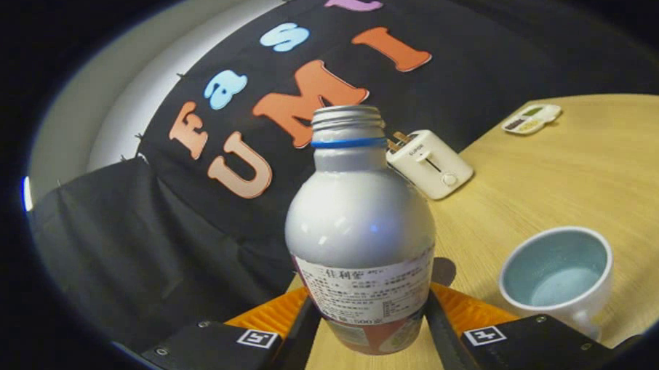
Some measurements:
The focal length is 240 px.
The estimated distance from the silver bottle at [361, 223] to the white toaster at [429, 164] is 0.386 m.
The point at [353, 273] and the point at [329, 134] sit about 0.061 m from each other.
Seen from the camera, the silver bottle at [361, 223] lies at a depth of 0.081 m.
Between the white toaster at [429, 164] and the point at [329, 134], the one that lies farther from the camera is the white toaster at [429, 164].
